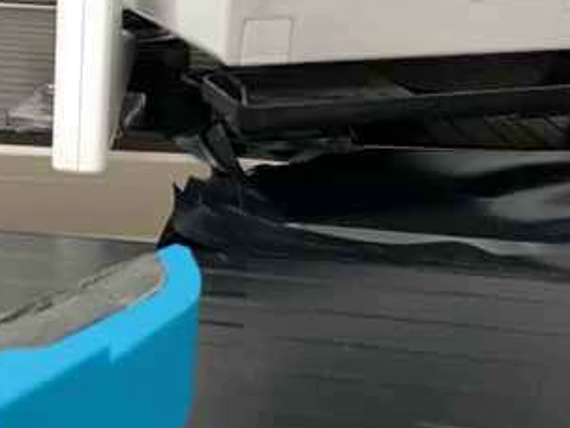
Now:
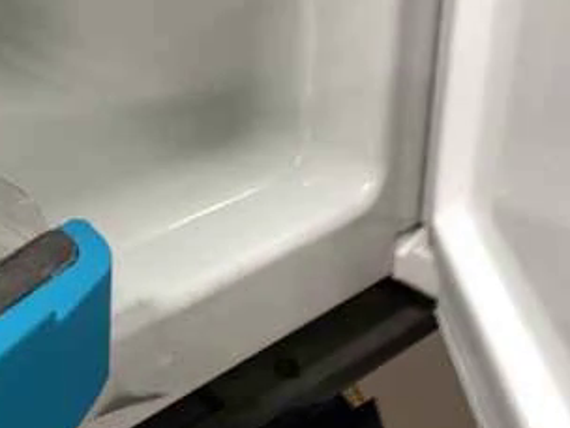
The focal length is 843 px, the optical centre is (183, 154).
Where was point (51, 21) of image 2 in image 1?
out of view
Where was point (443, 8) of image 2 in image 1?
out of view
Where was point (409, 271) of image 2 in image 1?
out of view
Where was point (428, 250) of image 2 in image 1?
out of view
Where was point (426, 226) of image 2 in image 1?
out of view
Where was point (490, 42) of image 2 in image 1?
out of view
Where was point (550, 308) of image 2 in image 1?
out of view
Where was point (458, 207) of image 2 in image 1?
out of view
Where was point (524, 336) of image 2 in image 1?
out of view
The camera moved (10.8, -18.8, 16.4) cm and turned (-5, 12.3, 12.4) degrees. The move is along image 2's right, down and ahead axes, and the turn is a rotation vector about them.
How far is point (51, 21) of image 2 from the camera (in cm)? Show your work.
In image 1: out of view, so can't triangulate
Depth ~ 39.8 cm
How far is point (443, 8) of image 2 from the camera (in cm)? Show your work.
In image 1: out of view, so can't triangulate
Depth ~ 23.4 cm
